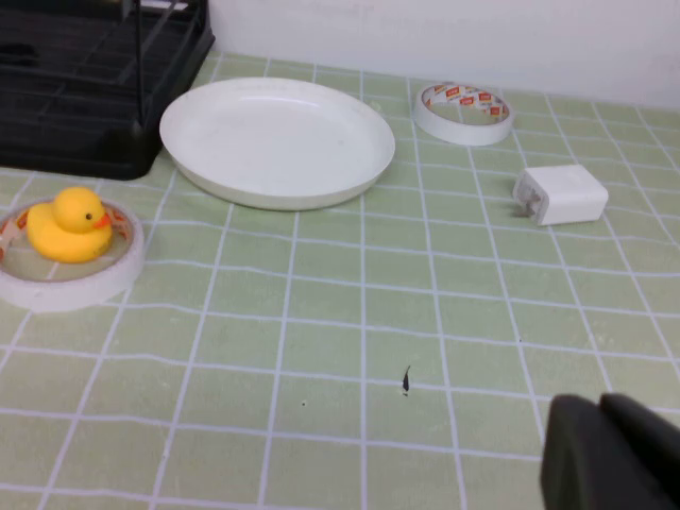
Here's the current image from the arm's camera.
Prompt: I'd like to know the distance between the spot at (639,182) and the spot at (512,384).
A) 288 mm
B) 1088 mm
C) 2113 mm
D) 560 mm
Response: A

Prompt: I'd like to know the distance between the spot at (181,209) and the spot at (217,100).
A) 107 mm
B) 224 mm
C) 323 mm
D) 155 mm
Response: D

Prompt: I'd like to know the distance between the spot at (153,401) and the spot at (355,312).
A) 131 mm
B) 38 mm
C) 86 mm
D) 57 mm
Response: A

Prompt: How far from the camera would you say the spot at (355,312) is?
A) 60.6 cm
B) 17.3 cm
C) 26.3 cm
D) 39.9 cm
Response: D

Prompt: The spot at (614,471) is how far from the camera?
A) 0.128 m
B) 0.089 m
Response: B

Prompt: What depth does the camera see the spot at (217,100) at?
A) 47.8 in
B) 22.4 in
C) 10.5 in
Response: B

